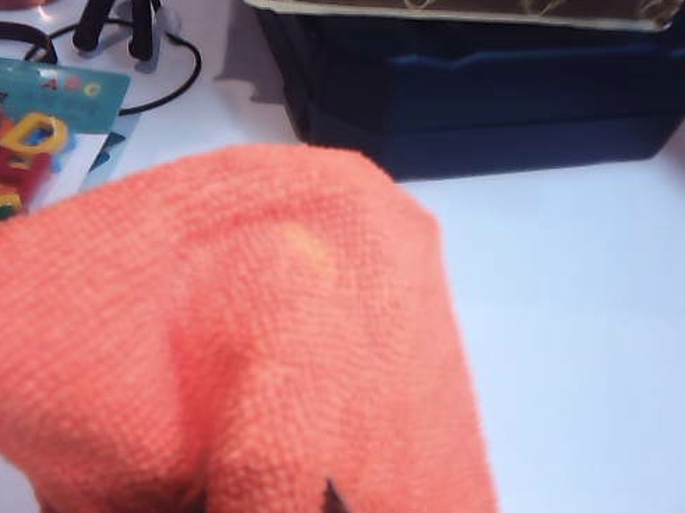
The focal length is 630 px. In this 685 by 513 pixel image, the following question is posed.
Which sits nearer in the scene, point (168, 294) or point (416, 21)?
point (168, 294)

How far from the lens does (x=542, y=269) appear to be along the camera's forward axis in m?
0.374

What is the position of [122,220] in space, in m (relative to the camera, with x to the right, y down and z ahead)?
(-0.033, -0.005, 0.094)

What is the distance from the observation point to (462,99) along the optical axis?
0.365 meters

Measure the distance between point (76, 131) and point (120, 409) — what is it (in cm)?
29.7

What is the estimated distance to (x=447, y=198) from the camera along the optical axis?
0.405 metres

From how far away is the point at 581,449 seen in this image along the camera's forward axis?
29.6 cm

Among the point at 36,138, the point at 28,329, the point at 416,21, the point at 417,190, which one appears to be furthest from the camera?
the point at 417,190

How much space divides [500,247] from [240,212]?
0.982 feet

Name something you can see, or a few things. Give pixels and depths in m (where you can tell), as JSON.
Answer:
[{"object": "cable", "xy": [198, 63]}, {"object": "case", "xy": [484, 101], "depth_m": 0.371}, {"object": "cloth", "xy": [216, 365], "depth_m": 0.092}]

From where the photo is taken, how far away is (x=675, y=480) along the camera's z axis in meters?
0.293

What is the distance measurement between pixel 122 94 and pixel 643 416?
0.330 metres

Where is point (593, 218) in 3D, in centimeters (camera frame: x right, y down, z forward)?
(16.1, -2.5, 41.3)

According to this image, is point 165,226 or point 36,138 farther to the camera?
point 36,138

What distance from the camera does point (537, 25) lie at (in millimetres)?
386

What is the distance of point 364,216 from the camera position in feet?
0.361

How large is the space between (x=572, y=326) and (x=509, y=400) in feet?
0.215

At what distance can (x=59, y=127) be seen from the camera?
1.079 ft
